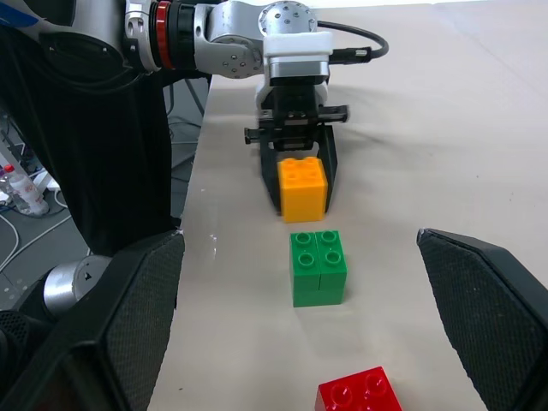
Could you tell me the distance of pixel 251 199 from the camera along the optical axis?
27.3 cm

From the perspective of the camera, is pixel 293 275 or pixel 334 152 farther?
pixel 334 152

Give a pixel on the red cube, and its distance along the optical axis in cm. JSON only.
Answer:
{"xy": [355, 396], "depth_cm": 13.8}

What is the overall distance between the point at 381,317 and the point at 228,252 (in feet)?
0.353

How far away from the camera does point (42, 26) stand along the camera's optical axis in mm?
252

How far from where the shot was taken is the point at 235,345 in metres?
0.192

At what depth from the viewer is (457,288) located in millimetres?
81

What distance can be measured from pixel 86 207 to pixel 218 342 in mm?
698

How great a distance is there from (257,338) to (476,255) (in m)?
0.146

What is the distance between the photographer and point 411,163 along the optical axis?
293 mm

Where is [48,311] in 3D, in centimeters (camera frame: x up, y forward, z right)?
(-10.9, 34.6, -22.9)

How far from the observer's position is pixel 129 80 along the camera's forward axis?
1.034 feet

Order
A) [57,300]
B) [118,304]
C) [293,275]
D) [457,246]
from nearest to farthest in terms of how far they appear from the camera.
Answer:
1. [118,304]
2. [457,246]
3. [293,275]
4. [57,300]

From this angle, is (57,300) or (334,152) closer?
(334,152)

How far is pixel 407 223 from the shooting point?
0.808 ft

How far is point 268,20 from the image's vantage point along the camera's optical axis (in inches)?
11.50

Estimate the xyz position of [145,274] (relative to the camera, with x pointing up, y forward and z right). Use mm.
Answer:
(-15, 72, -26)

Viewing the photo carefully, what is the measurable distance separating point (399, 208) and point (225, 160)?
154 millimetres
